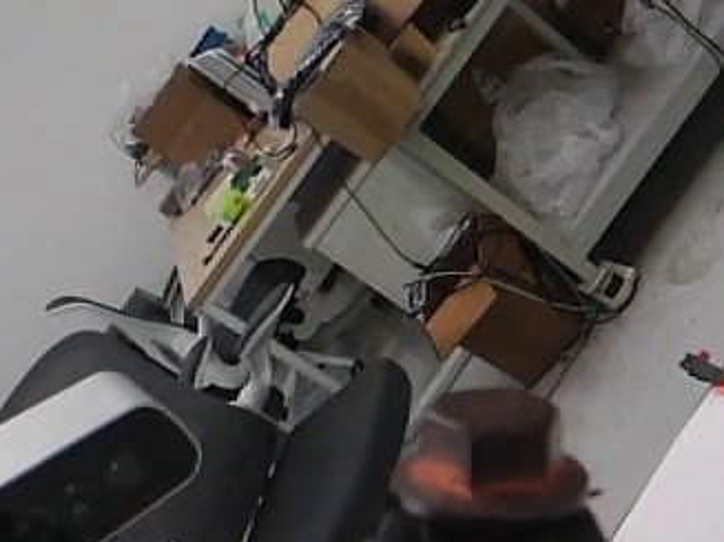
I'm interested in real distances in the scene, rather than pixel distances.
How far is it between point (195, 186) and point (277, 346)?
826 millimetres

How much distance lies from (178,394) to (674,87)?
1.48 meters

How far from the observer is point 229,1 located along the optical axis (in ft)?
13.05

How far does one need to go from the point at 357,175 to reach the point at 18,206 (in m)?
1.42

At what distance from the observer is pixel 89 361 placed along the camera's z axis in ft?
8.86

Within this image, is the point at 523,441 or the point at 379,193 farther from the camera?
the point at 379,193

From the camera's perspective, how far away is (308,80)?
249.4cm

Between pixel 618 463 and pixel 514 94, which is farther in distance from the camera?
pixel 514 94

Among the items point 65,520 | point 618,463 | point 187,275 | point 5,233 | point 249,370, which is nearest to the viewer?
point 65,520

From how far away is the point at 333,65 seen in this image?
2.47 meters

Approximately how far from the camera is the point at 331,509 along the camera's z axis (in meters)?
2.25

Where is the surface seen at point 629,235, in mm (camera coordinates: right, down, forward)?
(736, -97, 2935)

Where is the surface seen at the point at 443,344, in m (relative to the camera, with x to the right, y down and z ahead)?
(0.211, 0.189, 2.806)

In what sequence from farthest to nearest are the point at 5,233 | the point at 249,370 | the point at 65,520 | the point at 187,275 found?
the point at 5,233, the point at 187,275, the point at 249,370, the point at 65,520

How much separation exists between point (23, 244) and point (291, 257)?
3.136ft

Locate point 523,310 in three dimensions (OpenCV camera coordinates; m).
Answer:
(0.417, 0.104, 2.787)

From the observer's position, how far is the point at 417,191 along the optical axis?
315.1 cm

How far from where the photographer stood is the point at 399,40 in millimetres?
2663

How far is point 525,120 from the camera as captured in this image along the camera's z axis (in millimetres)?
3085

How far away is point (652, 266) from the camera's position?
2719 mm

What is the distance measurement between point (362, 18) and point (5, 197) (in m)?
1.88

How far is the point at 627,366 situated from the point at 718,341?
1.037 ft

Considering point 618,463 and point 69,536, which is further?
point 618,463
